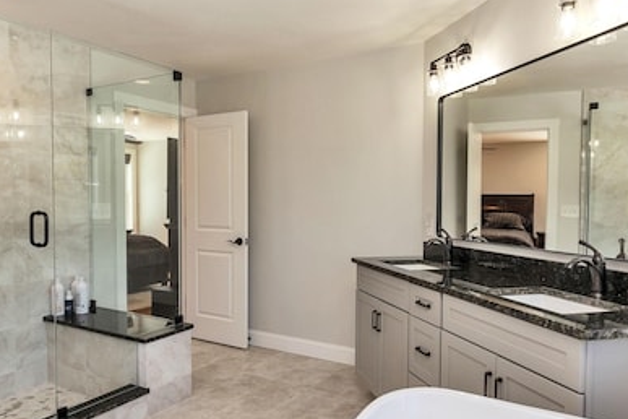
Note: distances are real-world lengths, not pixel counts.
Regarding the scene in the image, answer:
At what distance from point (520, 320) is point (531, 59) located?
1416 millimetres

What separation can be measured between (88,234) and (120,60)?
1245 mm

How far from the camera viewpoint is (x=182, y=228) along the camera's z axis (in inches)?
168

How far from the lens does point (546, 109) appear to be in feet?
7.81

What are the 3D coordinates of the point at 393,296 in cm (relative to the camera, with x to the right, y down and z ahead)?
(44, 49, 271)

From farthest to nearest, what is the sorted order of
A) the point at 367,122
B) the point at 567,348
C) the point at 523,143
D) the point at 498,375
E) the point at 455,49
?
the point at 367,122 > the point at 455,49 > the point at 523,143 > the point at 498,375 > the point at 567,348

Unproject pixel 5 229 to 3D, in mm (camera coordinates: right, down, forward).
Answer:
(-1925, 129, 2968)

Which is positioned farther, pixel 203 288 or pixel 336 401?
pixel 203 288

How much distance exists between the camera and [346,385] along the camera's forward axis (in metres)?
3.28

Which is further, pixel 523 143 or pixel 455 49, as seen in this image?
pixel 455 49

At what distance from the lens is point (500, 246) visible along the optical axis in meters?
2.72

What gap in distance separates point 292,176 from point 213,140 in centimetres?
78

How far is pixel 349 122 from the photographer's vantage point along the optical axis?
12.3 ft

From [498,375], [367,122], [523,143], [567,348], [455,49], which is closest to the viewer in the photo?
[567,348]

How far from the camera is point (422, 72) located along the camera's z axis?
3.48m

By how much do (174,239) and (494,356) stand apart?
110 inches

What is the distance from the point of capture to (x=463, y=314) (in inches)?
82.1

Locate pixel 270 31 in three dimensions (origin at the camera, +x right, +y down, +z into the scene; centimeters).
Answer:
(-29, -116, 319)

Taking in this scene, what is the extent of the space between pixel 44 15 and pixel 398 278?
257 centimetres

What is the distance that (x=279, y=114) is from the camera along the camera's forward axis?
161 inches

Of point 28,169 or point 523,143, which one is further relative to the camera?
point 28,169

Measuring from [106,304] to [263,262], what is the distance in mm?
1345

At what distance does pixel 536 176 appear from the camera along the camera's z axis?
2466mm
